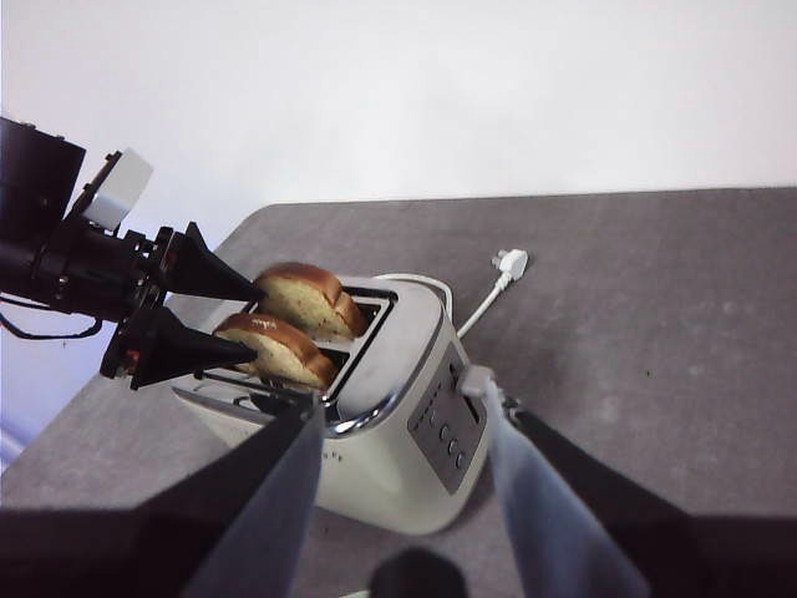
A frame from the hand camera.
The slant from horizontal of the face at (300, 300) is 83°.
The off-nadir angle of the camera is 53°.
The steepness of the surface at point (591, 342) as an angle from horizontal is 0°.
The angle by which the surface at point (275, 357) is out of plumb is 13°.
